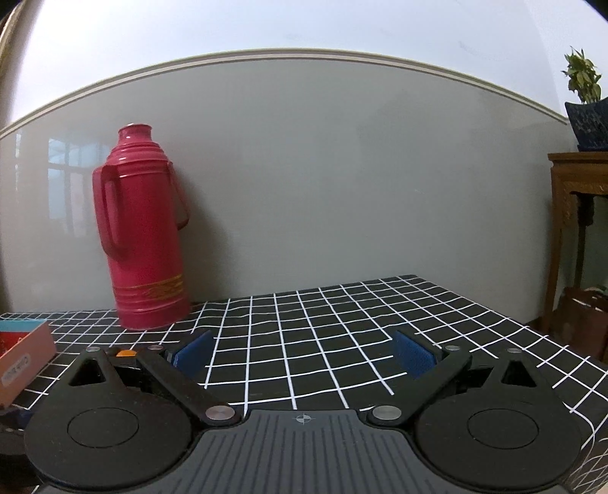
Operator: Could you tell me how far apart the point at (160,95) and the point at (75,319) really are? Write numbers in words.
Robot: twenty-one inches
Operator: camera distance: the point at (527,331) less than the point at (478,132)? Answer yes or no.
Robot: yes
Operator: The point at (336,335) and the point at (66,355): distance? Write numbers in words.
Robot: seventeen inches
